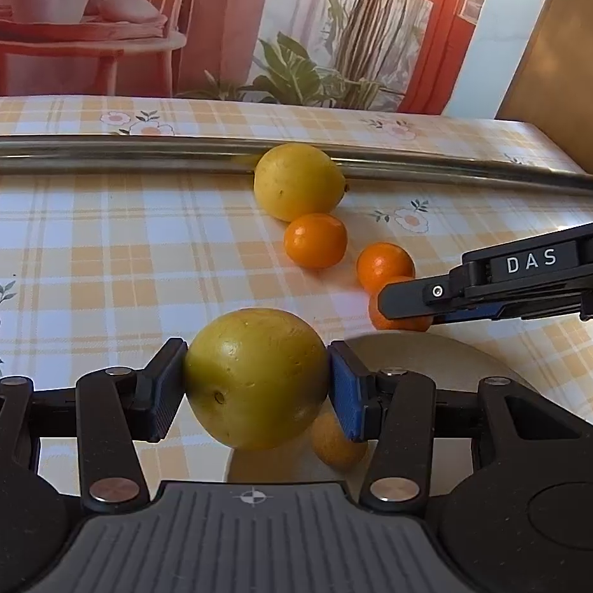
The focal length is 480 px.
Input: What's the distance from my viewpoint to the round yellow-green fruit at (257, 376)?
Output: 117mm from the camera.
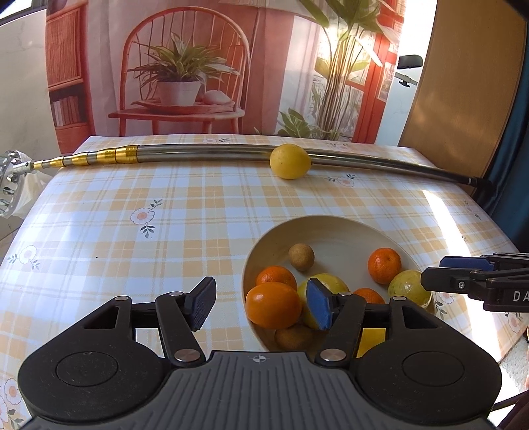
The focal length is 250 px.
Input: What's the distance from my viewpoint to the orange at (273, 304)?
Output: 157mm from the camera.
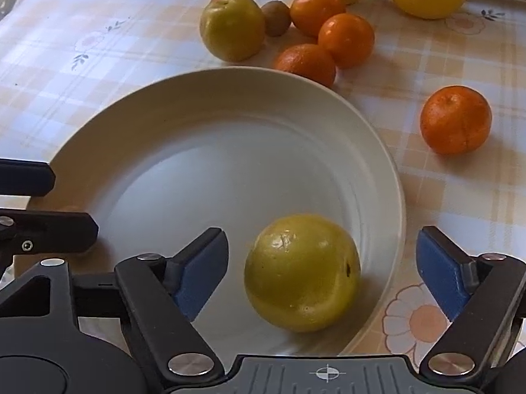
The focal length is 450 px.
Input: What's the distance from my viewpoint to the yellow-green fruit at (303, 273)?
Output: 150mm from the camera.
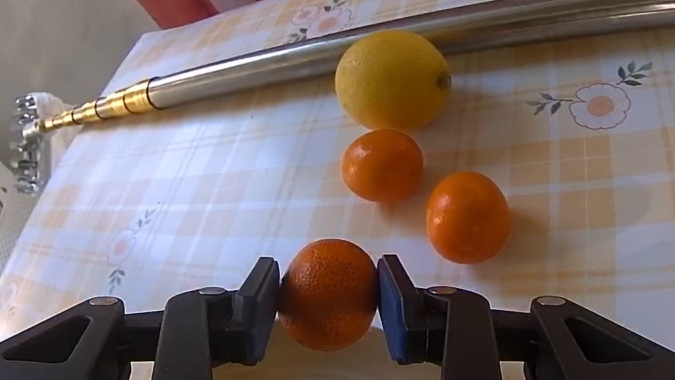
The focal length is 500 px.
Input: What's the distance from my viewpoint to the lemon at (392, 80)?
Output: 239mm from the camera.
